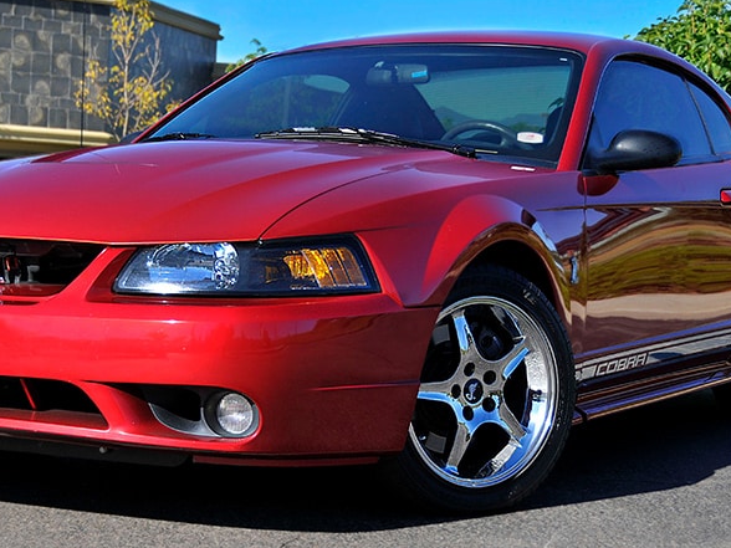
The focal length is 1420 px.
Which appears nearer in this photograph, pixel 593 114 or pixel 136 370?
pixel 136 370

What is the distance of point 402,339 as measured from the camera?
360cm

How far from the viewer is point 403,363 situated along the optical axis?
3618 mm

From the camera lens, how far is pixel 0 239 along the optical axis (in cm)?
362

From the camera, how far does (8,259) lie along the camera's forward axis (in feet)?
12.0

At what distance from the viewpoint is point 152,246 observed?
3.48 metres

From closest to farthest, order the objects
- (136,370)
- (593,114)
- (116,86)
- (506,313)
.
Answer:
(136,370)
(506,313)
(593,114)
(116,86)

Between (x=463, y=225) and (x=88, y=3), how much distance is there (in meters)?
24.6

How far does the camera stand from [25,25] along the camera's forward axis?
27.1m

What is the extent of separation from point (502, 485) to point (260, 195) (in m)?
1.11

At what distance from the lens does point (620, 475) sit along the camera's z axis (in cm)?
479

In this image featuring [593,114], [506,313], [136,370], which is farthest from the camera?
[593,114]

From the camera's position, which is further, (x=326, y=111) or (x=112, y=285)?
(x=326, y=111)

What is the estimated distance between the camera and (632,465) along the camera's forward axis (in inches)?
197

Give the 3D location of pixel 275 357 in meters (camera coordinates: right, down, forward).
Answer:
(-0.21, 0.20, 3.37)

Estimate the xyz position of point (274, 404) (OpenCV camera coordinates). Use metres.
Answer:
(-0.22, 0.31, 3.42)

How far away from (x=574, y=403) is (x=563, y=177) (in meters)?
0.70

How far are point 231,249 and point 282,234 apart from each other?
13 centimetres

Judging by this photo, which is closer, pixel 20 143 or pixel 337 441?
pixel 337 441

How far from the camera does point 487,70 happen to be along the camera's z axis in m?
4.96

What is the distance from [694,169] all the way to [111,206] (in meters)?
2.52

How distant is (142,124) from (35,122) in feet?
7.89

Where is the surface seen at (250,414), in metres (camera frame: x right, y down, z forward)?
(-0.28, 0.34, 3.48)
